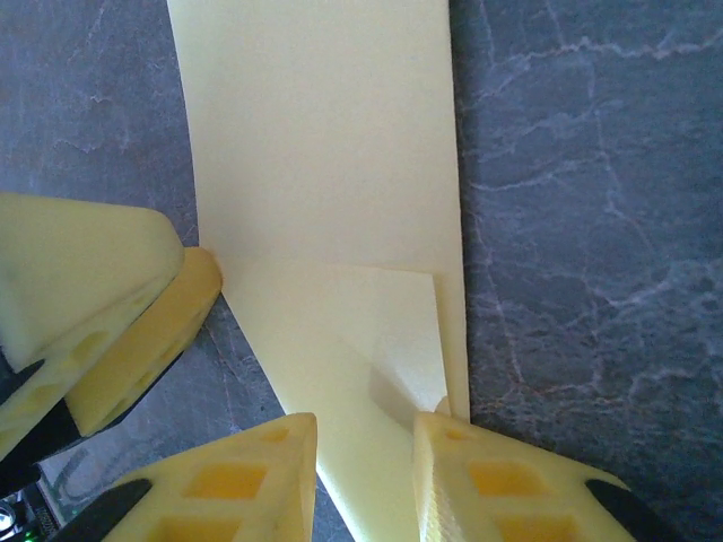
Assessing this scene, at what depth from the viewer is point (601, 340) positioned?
6.9 cm

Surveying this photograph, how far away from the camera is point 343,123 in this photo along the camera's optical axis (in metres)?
0.097

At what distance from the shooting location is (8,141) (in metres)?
0.302

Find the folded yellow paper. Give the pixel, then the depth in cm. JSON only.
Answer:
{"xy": [329, 148], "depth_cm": 10.1}

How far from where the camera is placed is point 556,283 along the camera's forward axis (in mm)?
72

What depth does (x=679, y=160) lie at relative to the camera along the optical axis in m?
0.059

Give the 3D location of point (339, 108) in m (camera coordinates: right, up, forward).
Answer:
(-0.006, 0.035, 0.098)

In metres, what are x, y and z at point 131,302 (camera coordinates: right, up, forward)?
(-0.049, -0.007, 0.092)

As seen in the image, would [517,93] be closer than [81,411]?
Yes

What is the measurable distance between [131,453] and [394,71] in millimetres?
221

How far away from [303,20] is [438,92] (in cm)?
4.3

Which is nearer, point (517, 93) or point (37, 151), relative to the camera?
point (517, 93)

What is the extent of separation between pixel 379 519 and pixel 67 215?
0.096 m

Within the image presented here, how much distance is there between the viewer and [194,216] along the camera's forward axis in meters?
0.146

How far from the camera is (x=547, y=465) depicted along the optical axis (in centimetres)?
6.8

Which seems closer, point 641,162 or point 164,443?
point 641,162

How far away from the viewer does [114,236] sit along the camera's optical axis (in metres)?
0.092
